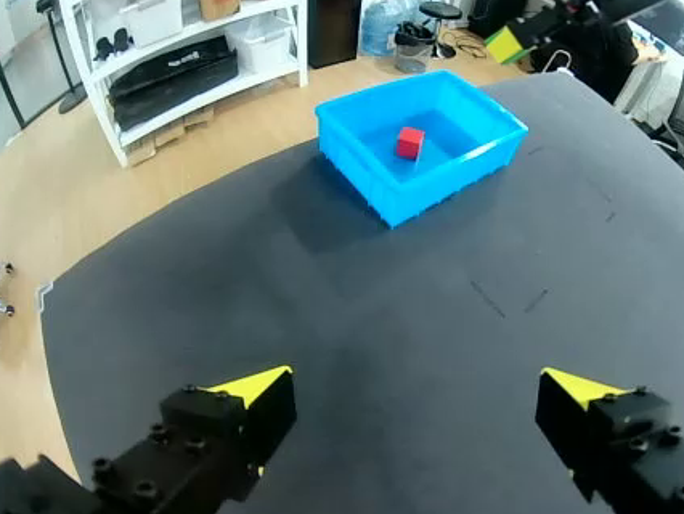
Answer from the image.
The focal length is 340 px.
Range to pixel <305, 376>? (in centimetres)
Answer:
The camera is 28.8cm from pixel <305, 376>.
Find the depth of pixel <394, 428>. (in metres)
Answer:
I'd estimate 0.260m.
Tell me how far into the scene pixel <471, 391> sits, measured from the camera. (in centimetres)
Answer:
Roughly 27.4cm from the viewpoint.
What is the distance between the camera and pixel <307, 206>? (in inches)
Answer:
The depth is 15.3in.
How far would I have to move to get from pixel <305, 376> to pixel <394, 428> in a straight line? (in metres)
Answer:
It's about 0.089m.
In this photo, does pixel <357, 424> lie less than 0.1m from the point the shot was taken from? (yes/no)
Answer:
No
